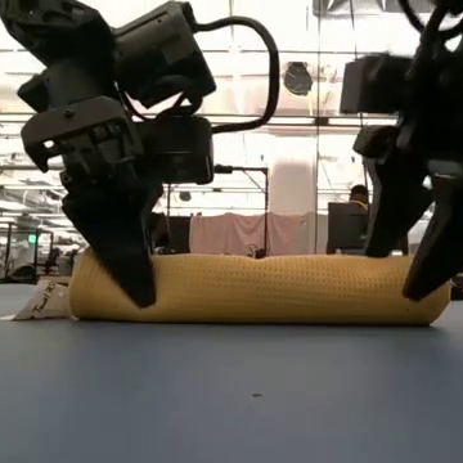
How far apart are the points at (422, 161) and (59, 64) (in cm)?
27.8
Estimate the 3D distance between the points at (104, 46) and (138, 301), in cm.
21.3
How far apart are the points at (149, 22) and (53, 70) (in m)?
0.083
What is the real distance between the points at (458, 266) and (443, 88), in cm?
9.9
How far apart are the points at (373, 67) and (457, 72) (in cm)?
5.0
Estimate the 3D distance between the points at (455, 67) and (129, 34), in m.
0.231
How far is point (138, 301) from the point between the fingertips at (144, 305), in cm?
0.9
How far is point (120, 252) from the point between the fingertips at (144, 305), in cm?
3.8
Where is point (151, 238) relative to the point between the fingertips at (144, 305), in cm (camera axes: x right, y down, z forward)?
-0.4, -4.3, 3.9
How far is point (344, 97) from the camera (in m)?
0.256
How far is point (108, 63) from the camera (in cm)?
34.3
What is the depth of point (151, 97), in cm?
33.0
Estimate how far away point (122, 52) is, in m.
0.313
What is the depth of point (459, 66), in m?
0.232
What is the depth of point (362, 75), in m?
0.231
